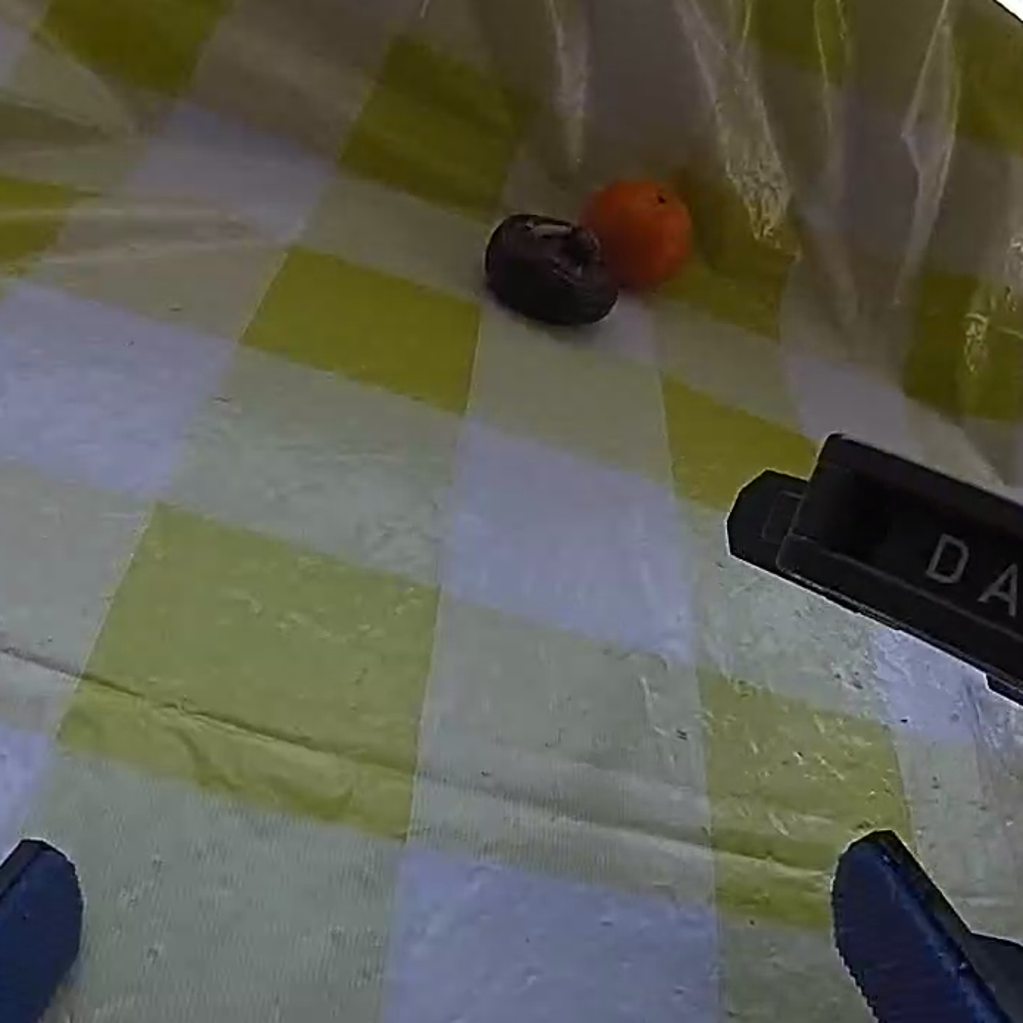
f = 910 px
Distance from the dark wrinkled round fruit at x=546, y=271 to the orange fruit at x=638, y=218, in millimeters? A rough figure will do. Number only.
54
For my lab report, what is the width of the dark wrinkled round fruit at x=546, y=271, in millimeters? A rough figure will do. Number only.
41
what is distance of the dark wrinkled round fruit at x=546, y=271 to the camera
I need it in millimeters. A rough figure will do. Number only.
251
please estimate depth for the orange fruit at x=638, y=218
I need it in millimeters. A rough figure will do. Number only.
280
